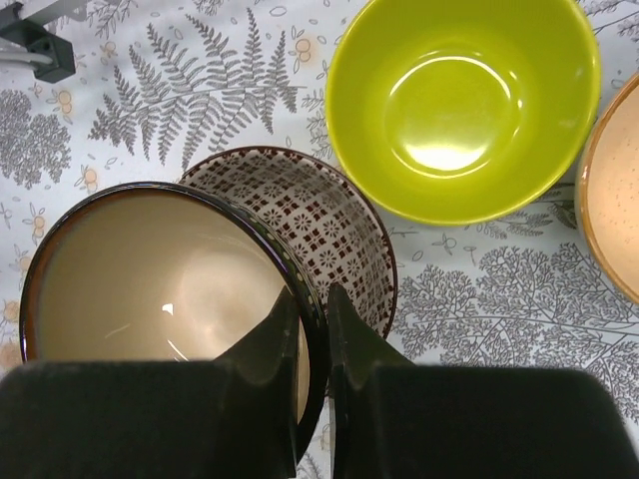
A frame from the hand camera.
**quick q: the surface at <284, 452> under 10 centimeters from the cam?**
Yep.

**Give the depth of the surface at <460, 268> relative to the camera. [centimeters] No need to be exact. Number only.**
22

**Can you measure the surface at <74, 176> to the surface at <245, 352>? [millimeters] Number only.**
271

